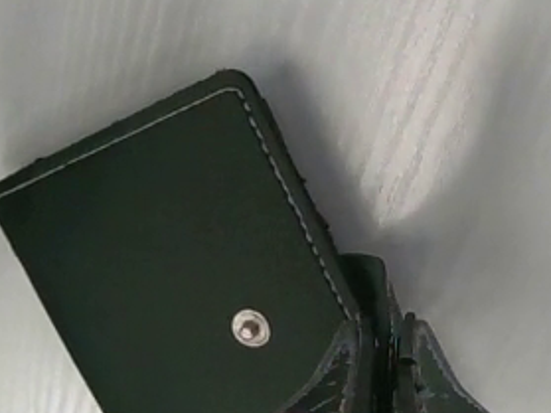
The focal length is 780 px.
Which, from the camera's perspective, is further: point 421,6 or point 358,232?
point 358,232

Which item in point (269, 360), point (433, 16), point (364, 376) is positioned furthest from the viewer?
point (269, 360)

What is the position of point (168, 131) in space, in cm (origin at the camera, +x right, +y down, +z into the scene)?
(-2.2, -1.6, 17.0)

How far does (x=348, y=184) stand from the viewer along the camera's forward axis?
172 millimetres

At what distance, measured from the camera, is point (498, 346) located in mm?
171

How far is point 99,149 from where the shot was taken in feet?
0.58

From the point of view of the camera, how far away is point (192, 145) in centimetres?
16.9

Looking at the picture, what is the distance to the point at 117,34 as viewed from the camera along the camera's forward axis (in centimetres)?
18.2

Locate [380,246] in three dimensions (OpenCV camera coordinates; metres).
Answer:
(0.024, 0.009, 0.174)

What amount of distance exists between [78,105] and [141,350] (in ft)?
0.19

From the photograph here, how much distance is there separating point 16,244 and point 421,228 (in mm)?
95

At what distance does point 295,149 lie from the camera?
174 mm

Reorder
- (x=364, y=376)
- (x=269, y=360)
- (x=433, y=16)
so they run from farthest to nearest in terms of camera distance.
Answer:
(x=269, y=360) > (x=433, y=16) > (x=364, y=376)

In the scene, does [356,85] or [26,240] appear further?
[26,240]

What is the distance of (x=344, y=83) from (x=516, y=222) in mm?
47

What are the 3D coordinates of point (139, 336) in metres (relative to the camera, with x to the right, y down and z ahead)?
(-0.031, 0.031, 0.187)

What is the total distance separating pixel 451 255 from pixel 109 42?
0.09m

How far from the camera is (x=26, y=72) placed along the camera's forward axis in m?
0.19

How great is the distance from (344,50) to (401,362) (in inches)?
2.92

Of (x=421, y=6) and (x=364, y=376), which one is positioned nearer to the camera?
(x=364, y=376)

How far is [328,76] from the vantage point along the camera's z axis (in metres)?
0.17

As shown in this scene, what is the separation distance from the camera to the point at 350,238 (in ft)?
0.58

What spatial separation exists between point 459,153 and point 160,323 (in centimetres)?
7.8
